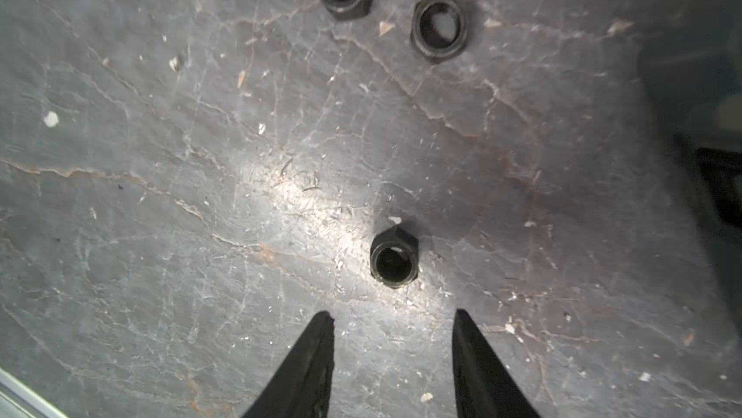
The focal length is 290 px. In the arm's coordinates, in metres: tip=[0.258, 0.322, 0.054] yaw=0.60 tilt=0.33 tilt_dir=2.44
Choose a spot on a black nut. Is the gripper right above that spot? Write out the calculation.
Black nut: pixel (395, 268)
Spot straight below the gripper: (401, 286)
Offset right in the picture ~ -0.002 m
Offset up in the picture ~ 0.006 m
Picture right, in the arm's axes = (cos(yaw), sin(yaw)) = (cos(0.60), sin(0.60)) = (0.825, 0.565)
Picture up, in the arm's axes = (-sin(yaw), cos(yaw)) = (-0.565, 0.825)
Move = offset right * picture right + offset up * picture up = -0.002 * (0.825, 0.565) + 0.006 * (-0.565, 0.825) = (-0.005, 0.004) m
Goal = tip + move = (0.258, 0.322) + (-0.005, 0.004) = (0.253, 0.326) m
Length of the move = sqrt((-0.005)**2 + 0.004**2) = 0.006 m
Lined up (within 0.02 m)? 0.006 < 0.02, so yes
